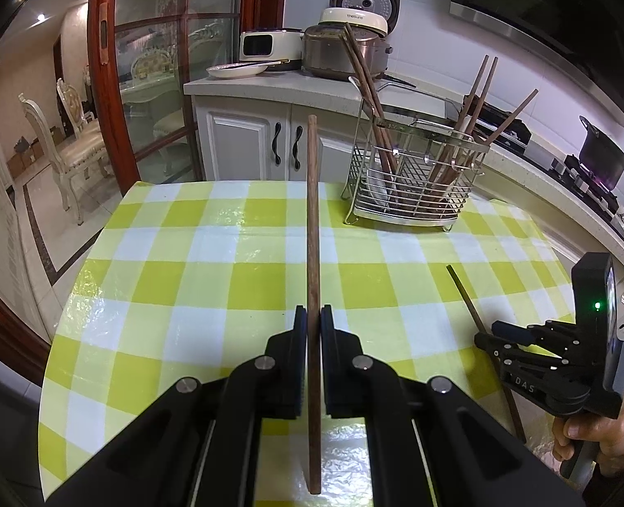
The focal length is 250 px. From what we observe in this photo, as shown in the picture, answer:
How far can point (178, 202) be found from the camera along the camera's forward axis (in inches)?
12.83

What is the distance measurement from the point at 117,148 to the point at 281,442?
897 mm

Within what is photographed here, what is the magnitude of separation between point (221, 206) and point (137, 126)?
27.81 inches

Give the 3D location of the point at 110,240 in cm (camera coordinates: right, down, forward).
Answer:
(-27.9, -1.7, 26.8)

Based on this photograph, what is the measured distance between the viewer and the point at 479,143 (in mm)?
235

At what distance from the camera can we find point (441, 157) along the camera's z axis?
230 millimetres

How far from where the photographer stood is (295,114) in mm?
568

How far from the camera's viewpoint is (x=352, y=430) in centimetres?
16.2

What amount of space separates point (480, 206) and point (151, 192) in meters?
0.58

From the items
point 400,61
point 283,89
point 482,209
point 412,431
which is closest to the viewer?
point 412,431

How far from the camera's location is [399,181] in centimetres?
26.4

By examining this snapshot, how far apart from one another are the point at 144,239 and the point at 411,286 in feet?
1.08

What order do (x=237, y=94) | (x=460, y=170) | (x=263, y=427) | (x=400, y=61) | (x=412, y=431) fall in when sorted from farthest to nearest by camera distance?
(x=400, y=61)
(x=237, y=94)
(x=460, y=170)
(x=263, y=427)
(x=412, y=431)

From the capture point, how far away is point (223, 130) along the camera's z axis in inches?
27.83

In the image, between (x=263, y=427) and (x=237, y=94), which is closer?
(x=263, y=427)

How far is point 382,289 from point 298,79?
0.65m

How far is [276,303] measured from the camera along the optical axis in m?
0.24

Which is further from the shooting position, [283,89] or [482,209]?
[283,89]

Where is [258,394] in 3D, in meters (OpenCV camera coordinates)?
(-0.017, 0.043, 0.068)

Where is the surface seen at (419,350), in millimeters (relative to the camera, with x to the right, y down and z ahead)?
(101, 91, 211)

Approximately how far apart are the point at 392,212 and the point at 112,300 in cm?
34.4

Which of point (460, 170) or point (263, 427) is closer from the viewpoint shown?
point (263, 427)

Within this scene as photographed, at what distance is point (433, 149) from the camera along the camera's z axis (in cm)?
22.5
